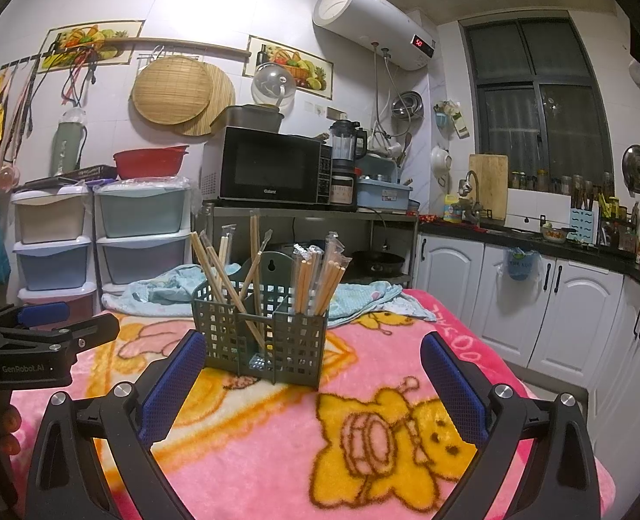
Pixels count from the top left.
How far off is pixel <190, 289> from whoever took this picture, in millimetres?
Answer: 547 mm
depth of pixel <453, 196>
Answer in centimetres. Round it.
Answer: 177 cm
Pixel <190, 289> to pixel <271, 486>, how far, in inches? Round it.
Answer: 19 in
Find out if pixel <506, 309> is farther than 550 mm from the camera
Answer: Yes
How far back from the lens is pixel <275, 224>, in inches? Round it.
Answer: 54 in
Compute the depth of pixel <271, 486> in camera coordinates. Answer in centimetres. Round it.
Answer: 17 cm
